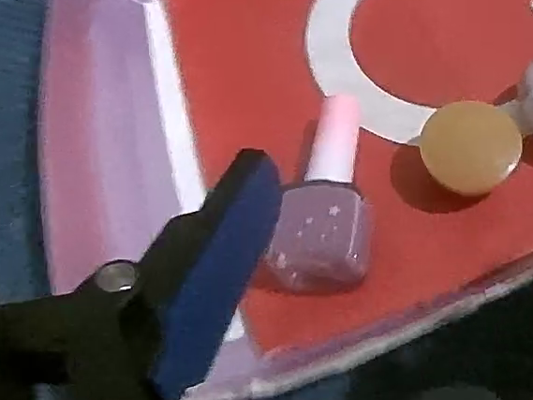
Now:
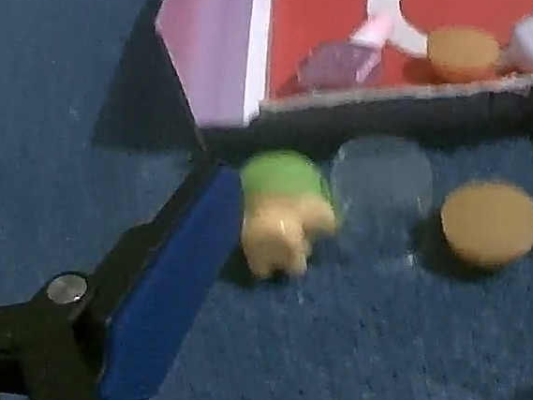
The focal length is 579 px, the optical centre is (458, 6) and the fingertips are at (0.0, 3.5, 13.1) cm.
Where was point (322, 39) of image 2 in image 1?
[273, 153]
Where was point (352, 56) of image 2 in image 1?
[331, 214]
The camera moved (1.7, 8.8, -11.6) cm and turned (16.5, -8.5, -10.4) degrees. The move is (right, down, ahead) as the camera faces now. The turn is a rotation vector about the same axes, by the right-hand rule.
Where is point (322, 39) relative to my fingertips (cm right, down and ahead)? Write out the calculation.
Same point in image 1: (273, 153)
Lens distortion: noticeable, but triangulation still works here
Without the rotation = (273, 153) rotated by (-16.5, 8.5, 10.4) degrees = (308, 306)
Shift in y = 306 - 39 = 267 px
Pixels from centre = 306 - 6 = 300 px
Depth = (focal length * move down - pixels from centre * move ahead) / shift = (579 * 8.8 - 300 * (-11.6)) / 267 = (5095.2 - (-3480)) / 267 = 8575.2 / 267 = 32.1 cm
Right of the camera ≈ -7.7 cm
Down from the camera ≈ 1.9 cm
From the fingertips = (right, down, depth) - fingertips = (-7.7, 1.9, 32.1) - (0.0, 3.5, 13.1) = (-7.7, -1.6, 19.0) cm
Between the fingers? no
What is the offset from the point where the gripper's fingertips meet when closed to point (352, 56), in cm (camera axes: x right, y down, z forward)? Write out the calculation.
Same point in image 1: (331, 214)
Lens distortion: noticeable, but triangulation still works here
Without the rotation = (331, 214) rotated by (-16.5, 8.5, 10.4) degrees = (350, 396)
Shift in y = 396 - 56 = 340 px
Pixels from centre = 396 - 6 = 390 px
Depth = (focal length * move down - pixels from centre * move ahead) / shift = (579 * 8.8 - 390 * (-11.6)) / 340 = (5095.2 - (-4524)) / 340 = 9619.2 / 340 = 28.3 cm
Right of the camera = (x - centre x) * depth / focal length = (352 - 458) * 28.3 / 579 = -5.2 cm
Down from the camera = (y - centre y) * depth / focal length = (56 - 6) * 28.3 / 579 = 2.4 cm
From the fingertips = (right, down, depth) - fingertips = (-5.2, 2.4, 28.3) - (0.0, 3.5, 13.1) = (-5.2, -1.1, 15.2) cm
Between the fingers? no
